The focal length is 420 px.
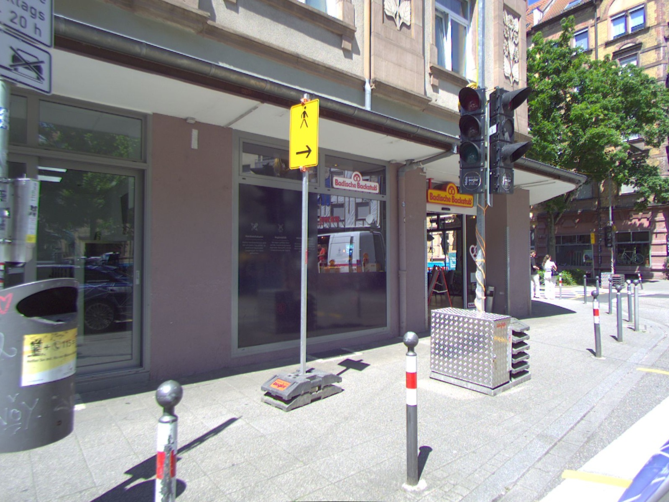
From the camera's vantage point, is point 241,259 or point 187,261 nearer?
point 187,261

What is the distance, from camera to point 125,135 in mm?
4561

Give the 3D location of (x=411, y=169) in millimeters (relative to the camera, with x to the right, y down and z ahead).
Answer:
(1376, -1408, 7414)

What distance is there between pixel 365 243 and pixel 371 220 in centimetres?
40

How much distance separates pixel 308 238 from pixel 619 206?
20.9m

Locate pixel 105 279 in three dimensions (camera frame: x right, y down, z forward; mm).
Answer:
(-2494, 296, 4549)

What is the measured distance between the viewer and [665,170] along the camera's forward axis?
82.3 ft

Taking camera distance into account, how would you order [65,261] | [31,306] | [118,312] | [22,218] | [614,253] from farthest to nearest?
[614,253] > [22,218] > [31,306] > [65,261] > [118,312]

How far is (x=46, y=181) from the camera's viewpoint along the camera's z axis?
8.94 m

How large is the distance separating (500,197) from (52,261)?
844 centimetres

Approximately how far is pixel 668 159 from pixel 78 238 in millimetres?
31187

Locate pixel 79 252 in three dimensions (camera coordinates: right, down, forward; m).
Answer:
(-3.09, 0.01, 5.05)

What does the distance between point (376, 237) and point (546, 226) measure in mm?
28535

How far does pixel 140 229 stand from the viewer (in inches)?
183

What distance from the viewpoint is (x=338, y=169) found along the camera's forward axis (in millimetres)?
6346

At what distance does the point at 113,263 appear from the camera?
179 inches

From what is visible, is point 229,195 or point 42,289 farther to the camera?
point 42,289

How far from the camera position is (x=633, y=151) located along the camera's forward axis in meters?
22.7

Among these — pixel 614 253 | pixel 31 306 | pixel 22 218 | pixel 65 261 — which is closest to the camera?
pixel 65 261

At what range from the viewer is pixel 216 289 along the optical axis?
5.20m

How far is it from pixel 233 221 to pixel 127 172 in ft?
4.37

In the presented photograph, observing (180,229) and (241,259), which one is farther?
(241,259)

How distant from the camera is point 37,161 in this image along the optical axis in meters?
4.19
